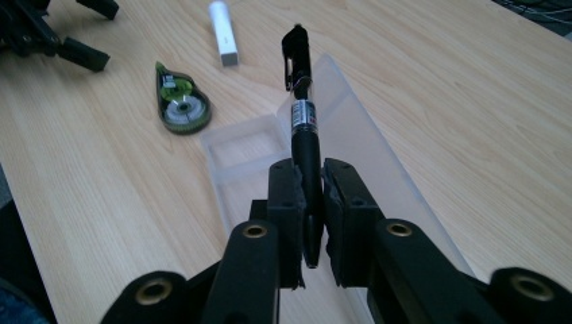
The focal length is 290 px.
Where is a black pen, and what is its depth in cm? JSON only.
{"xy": [306, 159], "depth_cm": 10.4}
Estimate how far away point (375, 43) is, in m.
0.36
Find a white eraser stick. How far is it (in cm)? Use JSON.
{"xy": [230, 51], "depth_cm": 31.3}
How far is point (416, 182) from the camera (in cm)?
26.1
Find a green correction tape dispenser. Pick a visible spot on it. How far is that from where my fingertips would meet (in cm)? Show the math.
Where the fingertips would meet: at (308, 179), depth ≈ 11.2 cm
Green correction tape dispenser: at (184, 103), depth ≈ 28.1 cm
Forward = object depth - fingertip depth = 28.1 - 11.2 = 16.9 cm
Right of the fingertips ≈ -10.6 cm
Down from the fingertips ≈ -6.3 cm
Total distance = sqrt(forward^2 + right^2 + down^2) = sqrt(16.9^2 + (-10.6)^2 + (-6.3)^2) = 20.9 cm
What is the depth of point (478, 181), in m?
0.26
